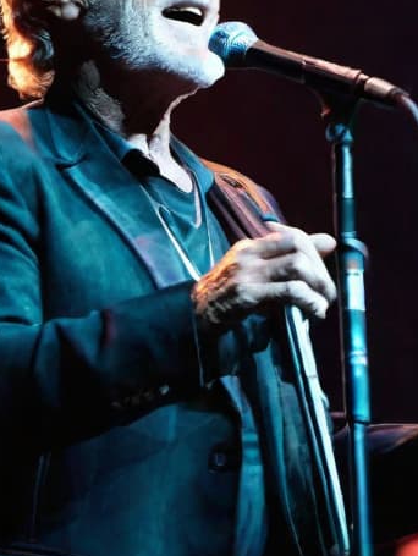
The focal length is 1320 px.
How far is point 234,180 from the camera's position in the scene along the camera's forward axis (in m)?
2.43

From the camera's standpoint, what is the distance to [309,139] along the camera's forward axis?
19.6 feet

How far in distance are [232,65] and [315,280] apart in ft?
1.92

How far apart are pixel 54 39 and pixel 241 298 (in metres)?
0.88

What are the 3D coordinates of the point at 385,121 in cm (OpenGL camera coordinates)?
(79, 70, -590)

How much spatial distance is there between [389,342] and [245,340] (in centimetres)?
546

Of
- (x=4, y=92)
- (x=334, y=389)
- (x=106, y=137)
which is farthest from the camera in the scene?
(x=334, y=389)

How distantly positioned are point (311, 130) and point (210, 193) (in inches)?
145

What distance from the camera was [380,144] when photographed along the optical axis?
20.1ft

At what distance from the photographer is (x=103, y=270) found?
6.34ft

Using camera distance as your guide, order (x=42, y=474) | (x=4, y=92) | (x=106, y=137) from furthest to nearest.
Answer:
(x=4, y=92) > (x=106, y=137) > (x=42, y=474)

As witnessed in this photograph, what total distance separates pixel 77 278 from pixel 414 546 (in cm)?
473

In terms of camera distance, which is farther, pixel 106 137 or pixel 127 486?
pixel 106 137

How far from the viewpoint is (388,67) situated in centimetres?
569

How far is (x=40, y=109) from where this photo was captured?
219 centimetres

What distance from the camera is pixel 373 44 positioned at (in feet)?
18.3

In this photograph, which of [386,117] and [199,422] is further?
[386,117]

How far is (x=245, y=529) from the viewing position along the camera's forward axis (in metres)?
1.86

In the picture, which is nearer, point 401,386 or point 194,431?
point 194,431

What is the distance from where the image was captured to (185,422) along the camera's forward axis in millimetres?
1849

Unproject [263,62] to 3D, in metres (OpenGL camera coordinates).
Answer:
(0.09, 0.34, -2.10)

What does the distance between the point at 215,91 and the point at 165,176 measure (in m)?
3.54

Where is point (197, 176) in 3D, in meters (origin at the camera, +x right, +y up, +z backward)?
(-0.02, 0.18, -2.31)
